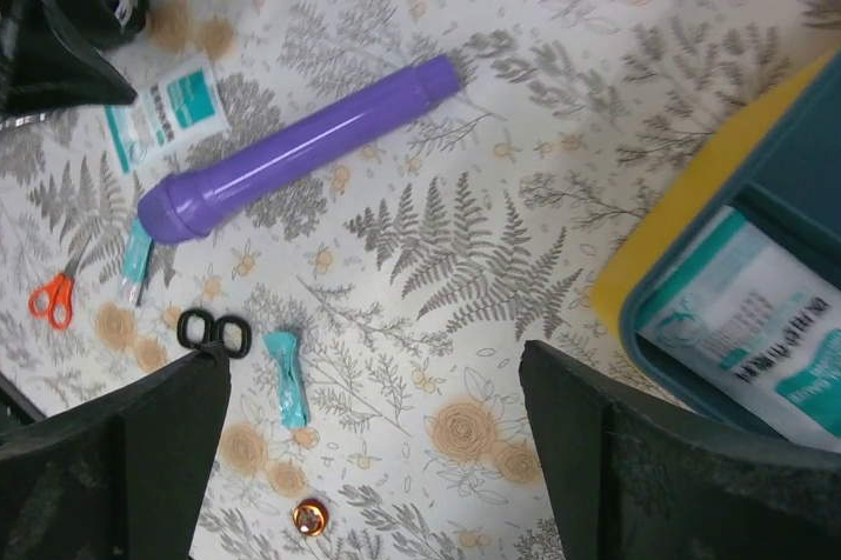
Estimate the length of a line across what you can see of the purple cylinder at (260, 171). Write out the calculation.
Physical size ≈ 23.0 cm
Endpoints: (142, 226), (458, 81)
Size in pixels = √((458 - 142)² + (226 - 81)²) = 348 px
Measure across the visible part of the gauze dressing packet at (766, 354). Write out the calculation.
Physical size ≈ 5.7 cm
Endpoints: (735, 400), (821, 278)
Size in pixels = √((821 - 735)² + (400 - 278)²) = 149 px
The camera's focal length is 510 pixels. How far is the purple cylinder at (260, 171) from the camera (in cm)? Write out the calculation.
Depth = focal length · physical size / size in pixels = 510 · 23.0 / 348 = 33.7 cm
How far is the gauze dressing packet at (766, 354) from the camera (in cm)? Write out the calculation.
Depth = focal length · physical size / size in pixels = 510 · 5.7 / 149 = 19.5 cm
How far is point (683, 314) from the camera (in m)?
0.203
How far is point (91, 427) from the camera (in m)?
0.083
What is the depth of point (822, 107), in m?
0.193
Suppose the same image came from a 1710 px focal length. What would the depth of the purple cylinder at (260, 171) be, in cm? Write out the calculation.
Depth = focal length · physical size / size in pixels = 1710 · 23.0 / 348 = 113.0 cm
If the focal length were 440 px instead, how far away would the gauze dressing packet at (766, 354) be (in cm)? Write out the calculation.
Depth = focal length · physical size / size in pixels = 440 · 5.7 / 149 = 16.8 cm
